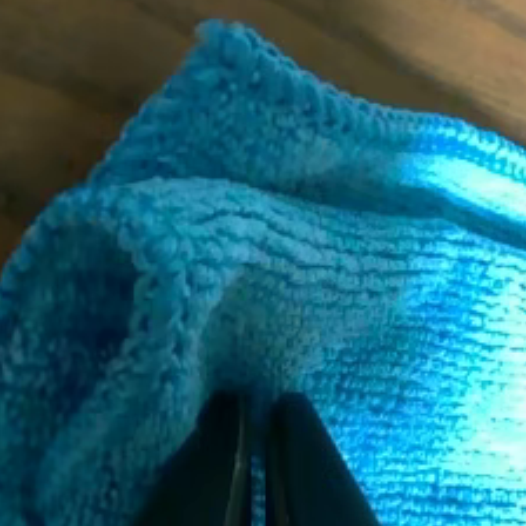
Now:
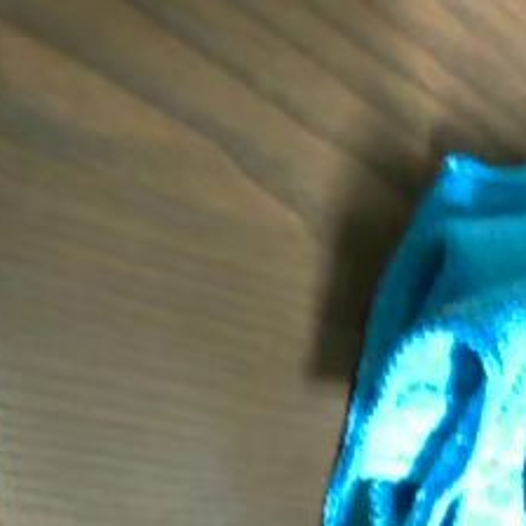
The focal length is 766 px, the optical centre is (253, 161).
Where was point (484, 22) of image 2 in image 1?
out of view
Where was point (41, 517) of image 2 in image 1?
out of view
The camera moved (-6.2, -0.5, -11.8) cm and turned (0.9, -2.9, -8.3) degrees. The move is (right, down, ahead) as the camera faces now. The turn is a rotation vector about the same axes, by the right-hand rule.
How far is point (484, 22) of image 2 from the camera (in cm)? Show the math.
In image 1: out of view, so can't triangulate
Depth by eye ≈ 21.0 cm
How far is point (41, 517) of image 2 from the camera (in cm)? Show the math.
In image 1: out of view, so can't triangulate
Depth by eye ≈ 16.3 cm
